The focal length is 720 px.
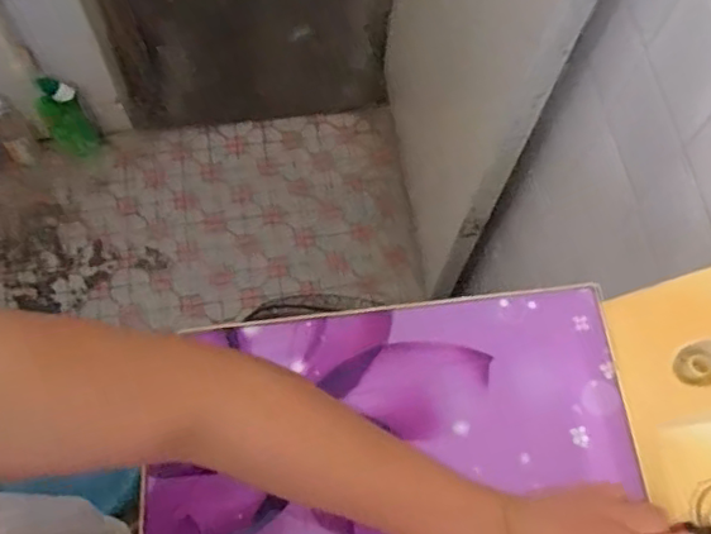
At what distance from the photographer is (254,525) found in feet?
1.709

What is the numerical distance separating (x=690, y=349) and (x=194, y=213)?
51.59 inches

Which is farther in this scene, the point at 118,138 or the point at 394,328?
the point at 118,138

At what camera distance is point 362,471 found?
391 mm

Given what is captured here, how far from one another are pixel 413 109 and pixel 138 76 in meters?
0.663

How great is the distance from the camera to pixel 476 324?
56.5 cm

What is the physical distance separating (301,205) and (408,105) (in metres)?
0.334

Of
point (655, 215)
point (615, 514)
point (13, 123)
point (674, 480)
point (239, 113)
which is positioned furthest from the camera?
point (239, 113)

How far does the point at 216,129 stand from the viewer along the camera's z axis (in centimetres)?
171.2

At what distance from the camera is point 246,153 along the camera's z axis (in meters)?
1.709

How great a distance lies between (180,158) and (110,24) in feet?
1.107

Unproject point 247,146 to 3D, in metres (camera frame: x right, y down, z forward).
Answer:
(-0.256, -0.286, 1.709)

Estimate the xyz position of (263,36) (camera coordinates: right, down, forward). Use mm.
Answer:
(-223, -563, 1759)

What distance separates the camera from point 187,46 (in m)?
1.734

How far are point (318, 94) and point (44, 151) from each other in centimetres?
65.2

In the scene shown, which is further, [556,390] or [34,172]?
[34,172]

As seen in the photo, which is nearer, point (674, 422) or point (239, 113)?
point (674, 422)

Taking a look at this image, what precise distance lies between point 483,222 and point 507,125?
252 millimetres

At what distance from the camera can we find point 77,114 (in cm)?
157.8

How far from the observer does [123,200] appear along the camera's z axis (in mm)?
1665

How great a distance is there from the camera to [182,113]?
1.785 m

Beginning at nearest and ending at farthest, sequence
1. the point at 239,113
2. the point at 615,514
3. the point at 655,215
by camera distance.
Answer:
the point at 615,514, the point at 655,215, the point at 239,113

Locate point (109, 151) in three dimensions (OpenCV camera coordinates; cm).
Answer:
(-57.0, -26.8, 167.3)
